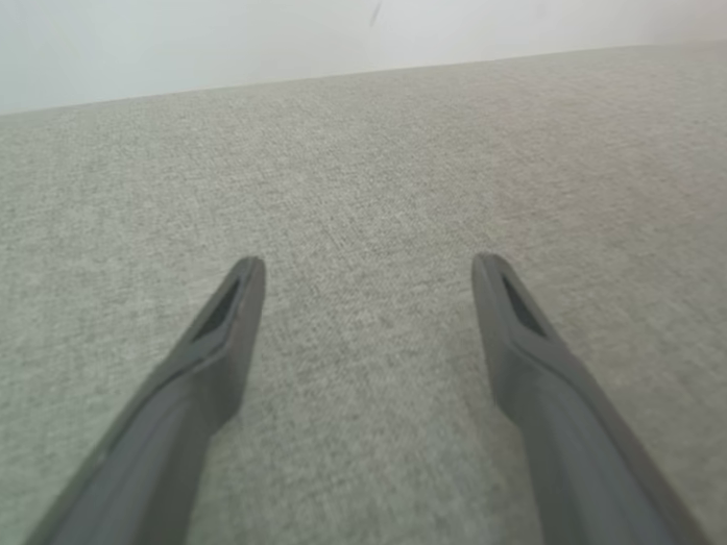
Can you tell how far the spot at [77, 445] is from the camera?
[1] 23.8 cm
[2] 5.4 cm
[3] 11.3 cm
3
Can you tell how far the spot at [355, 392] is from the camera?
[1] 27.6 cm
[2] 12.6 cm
2
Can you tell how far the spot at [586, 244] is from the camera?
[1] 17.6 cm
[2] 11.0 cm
1
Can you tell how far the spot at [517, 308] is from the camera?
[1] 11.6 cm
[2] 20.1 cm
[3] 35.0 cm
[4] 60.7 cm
1
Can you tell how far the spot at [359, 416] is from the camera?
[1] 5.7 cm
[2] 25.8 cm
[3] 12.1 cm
3
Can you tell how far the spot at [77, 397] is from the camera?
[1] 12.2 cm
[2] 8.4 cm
1
